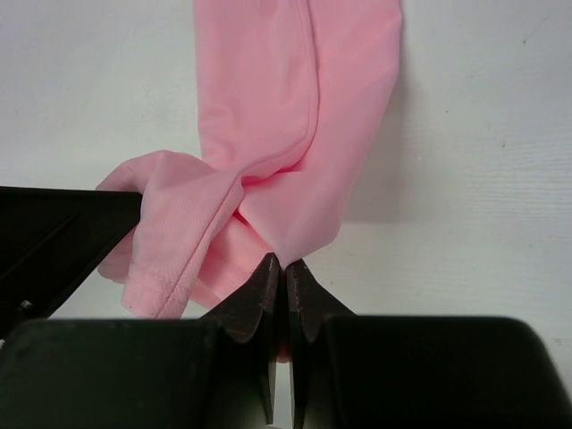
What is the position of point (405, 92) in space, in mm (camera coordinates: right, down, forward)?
(88, -87, 252)

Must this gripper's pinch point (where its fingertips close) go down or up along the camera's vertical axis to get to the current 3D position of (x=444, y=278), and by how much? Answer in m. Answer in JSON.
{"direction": "down", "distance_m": 0.024}

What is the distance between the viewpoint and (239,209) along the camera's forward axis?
0.511 ft

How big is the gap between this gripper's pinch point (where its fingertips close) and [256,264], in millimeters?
13

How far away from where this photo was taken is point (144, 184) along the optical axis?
7.15 inches

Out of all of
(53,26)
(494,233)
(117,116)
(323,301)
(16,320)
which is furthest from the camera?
(53,26)

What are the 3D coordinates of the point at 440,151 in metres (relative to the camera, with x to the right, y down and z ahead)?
(0.109, -0.043, 0.243)

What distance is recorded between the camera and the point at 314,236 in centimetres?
15.0

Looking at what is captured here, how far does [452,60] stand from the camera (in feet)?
0.792

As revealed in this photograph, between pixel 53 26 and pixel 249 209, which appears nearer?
pixel 249 209

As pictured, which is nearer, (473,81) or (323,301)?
(323,301)

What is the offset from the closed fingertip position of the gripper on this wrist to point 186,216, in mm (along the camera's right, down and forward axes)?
(-43, -19, 8)

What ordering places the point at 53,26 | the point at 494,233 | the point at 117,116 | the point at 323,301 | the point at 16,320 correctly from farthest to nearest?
1. the point at 53,26
2. the point at 117,116
3. the point at 494,233
4. the point at 16,320
5. the point at 323,301

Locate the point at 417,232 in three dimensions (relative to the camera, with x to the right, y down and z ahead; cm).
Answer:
(9.5, 1.4, 24.8)

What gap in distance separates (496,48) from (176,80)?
254 millimetres

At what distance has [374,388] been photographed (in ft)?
0.096

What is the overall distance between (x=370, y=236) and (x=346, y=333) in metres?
0.234

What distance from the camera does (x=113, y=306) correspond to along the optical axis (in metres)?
0.341

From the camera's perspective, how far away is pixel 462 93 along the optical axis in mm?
239

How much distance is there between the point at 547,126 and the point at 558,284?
101mm

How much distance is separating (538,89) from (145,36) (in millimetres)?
326

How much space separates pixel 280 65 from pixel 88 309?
298 mm

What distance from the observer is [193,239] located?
15.5cm

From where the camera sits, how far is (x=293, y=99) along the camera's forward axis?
272 mm

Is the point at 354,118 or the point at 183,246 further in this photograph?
the point at 354,118

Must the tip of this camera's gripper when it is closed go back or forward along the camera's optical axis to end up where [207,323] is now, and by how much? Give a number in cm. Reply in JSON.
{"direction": "back", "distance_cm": 11.4}

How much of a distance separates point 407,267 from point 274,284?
6.72 inches
